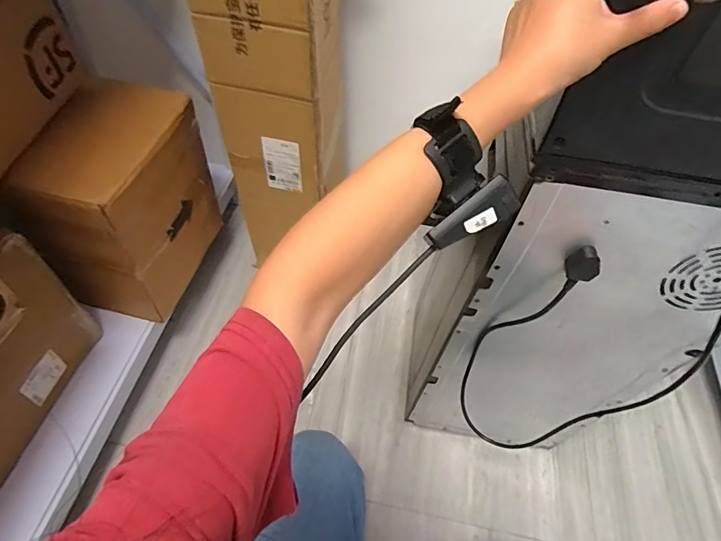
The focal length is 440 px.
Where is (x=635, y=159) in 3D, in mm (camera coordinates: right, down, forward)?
(238, -96, 388)

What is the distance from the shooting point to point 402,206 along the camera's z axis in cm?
28.6

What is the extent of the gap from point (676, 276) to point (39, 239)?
0.870 metres

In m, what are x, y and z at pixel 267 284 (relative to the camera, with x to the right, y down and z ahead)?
(-0.058, 0.009, 0.273)

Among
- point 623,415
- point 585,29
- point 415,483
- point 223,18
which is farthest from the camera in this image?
point 623,415

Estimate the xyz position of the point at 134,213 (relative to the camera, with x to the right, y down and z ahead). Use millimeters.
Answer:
(-381, -95, 732)

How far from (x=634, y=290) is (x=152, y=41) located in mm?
1144

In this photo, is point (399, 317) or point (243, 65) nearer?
point (243, 65)

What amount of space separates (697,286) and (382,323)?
0.720 m

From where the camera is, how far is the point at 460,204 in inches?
12.47

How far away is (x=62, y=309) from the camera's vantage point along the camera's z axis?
75.6cm

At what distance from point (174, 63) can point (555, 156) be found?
102.7cm

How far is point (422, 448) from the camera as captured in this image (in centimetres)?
96.5

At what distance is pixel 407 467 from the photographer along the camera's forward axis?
0.932 meters

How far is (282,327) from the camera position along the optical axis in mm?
263

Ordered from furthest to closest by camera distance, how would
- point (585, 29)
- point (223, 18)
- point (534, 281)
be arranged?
1. point (223, 18)
2. point (534, 281)
3. point (585, 29)

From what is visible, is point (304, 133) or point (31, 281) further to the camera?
point (304, 133)

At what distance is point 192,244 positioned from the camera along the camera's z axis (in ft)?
3.128

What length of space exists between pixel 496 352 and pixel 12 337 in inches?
30.27

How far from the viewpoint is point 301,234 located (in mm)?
280

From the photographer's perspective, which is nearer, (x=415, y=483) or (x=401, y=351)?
(x=415, y=483)

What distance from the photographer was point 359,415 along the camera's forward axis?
98.6 centimetres

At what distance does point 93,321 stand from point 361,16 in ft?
2.707
